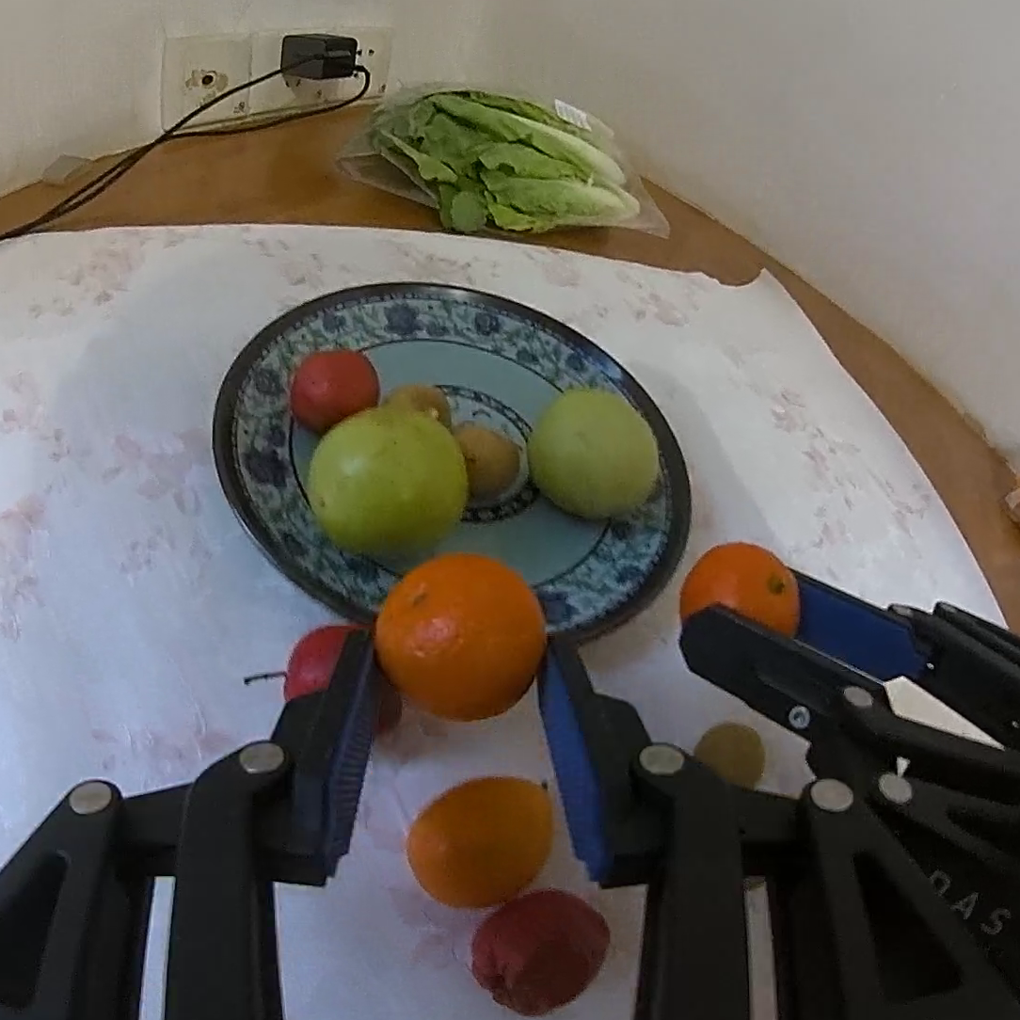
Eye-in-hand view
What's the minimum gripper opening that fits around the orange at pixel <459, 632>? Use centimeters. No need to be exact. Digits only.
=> 3
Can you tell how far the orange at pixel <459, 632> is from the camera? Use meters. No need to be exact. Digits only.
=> 0.10
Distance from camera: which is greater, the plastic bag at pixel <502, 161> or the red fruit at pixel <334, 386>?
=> plastic bag
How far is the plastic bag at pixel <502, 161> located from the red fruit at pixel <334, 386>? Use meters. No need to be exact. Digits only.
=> 0.25
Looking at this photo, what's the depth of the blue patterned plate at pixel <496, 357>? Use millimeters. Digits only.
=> 253
